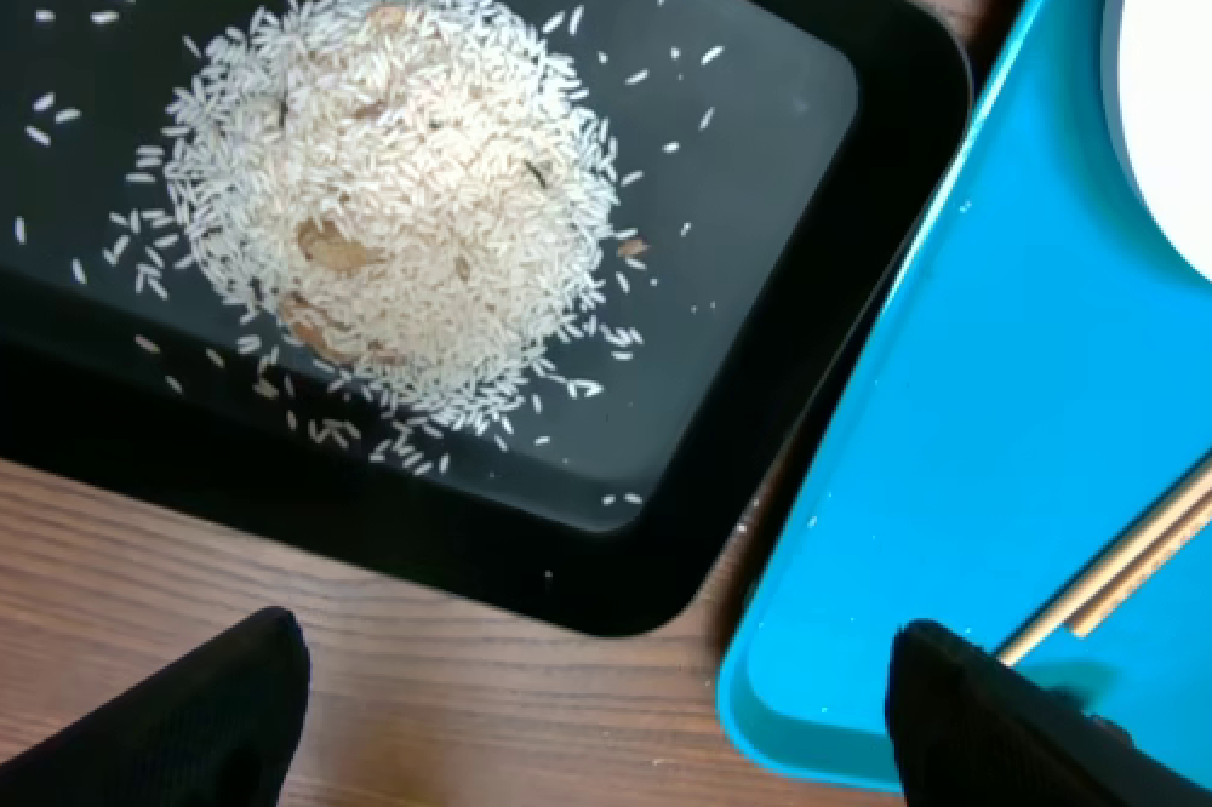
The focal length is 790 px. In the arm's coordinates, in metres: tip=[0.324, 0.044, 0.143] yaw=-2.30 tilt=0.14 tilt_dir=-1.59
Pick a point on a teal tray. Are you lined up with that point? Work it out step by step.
Teal tray: pixel (1065, 367)
Spot straight below the gripper: (547, 310)
Offset right in the image ~ 0.169 m
Offset up in the image ~ -0.024 m
Image right, in the arm's axes = (cos(yaw), sin(yaw)) = (cos(-2.30), sin(-2.30)) = (-0.666, -0.746)
Image up, in the arm's axes = (-sin(yaw), cos(yaw)) = (0.746, -0.666)
Move = offset right * image right + offset up * image up = 0.169 * (-0.666, -0.746) + (-0.024) * (0.746, -0.666) = (-0.130, -0.110) m
Goal = tip + move = (0.324, 0.044) + (-0.130, -0.110) = (0.194, -0.066) m
Distance to move = sqrt((-0.130)**2 + (-0.110)**2) = 0.170 m
Lined up (within 0.02 m)? 0.170 >= 0.02, so no
